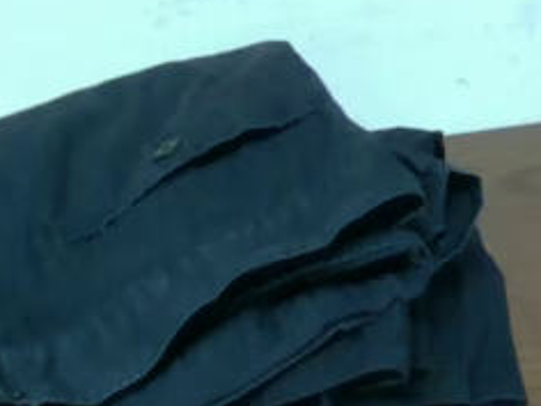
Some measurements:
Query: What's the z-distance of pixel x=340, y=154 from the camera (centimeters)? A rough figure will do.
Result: 33
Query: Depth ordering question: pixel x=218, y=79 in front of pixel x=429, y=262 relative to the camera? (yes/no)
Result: No.
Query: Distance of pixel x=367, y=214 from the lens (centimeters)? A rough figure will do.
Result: 29
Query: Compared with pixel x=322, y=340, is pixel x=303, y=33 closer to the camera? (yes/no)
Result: No.
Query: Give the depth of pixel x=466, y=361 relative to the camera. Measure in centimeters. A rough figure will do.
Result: 32
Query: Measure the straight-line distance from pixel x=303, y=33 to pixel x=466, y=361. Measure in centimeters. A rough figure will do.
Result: 36
